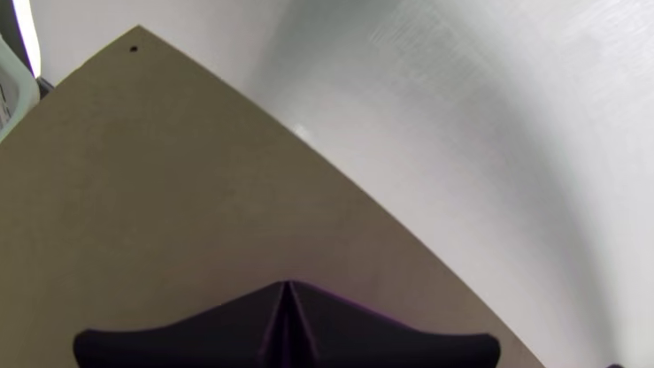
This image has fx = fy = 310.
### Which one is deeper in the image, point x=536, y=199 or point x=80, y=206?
point x=536, y=199

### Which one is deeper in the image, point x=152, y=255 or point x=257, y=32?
point x=257, y=32

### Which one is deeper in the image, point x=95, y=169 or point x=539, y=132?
point x=539, y=132

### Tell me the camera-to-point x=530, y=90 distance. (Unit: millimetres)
roughly 201 mm

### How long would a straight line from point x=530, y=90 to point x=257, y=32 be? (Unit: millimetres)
roughly 249 mm

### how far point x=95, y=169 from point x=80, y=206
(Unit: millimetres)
roughly 28 mm

